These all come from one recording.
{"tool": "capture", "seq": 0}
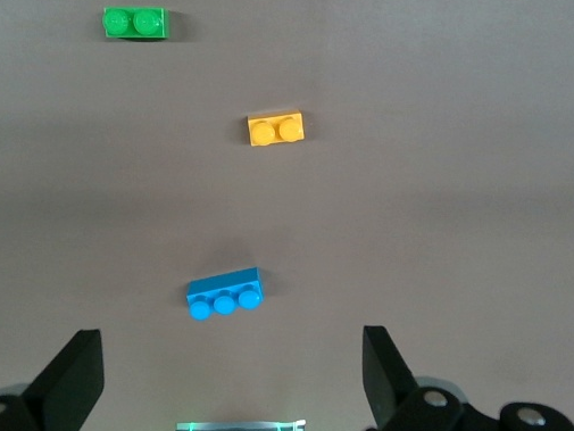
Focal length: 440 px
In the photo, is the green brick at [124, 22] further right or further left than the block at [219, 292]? left
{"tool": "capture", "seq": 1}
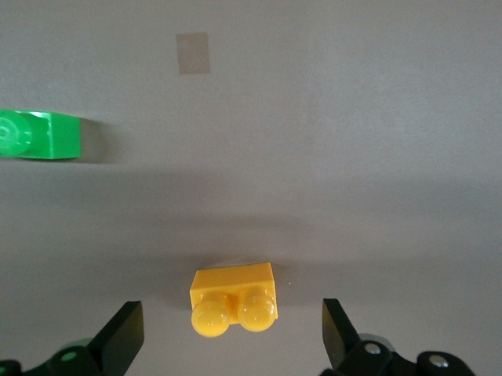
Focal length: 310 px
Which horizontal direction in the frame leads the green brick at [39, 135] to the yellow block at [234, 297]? right
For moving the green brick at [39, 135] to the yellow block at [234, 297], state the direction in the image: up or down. down
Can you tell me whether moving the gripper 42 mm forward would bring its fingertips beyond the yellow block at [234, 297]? no
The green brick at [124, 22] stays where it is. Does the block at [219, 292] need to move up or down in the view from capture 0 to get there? up
